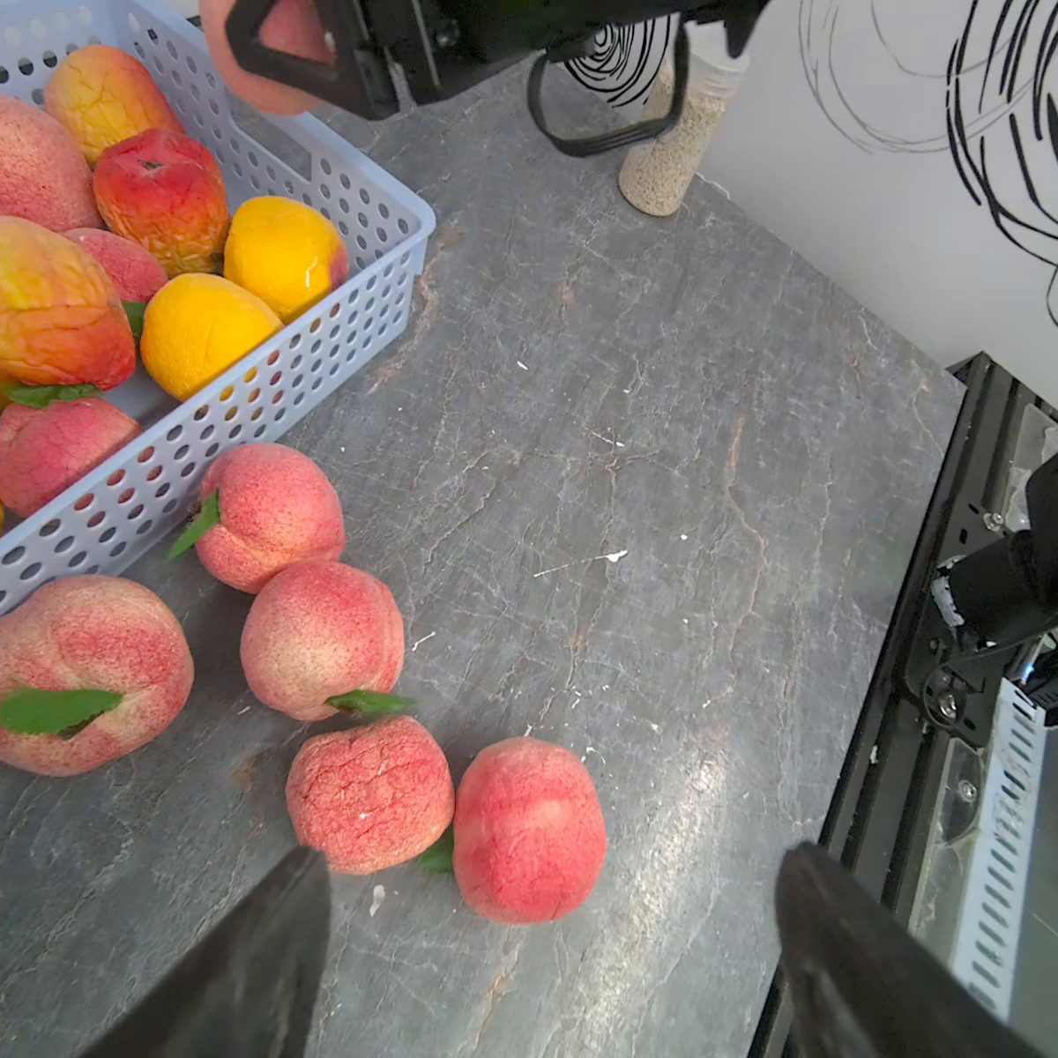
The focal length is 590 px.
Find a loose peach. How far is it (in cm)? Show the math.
Pixel: (320, 637)
Edges: (290, 565), (343, 694)
Size in the image = √((343 - 290)² + (694 - 565)²) = 139 px
Real size ≈ 5.8 cm
Depth = focal length · real size / size in the image = 590 · 5.8 / 139 = 24.6 cm
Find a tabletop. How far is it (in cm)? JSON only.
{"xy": [628, 413], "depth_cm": 44.5}
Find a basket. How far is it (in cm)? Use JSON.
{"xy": [279, 375], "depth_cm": 31.2}
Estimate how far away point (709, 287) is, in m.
0.537
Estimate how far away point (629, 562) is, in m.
0.391
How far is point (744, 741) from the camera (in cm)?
36.1
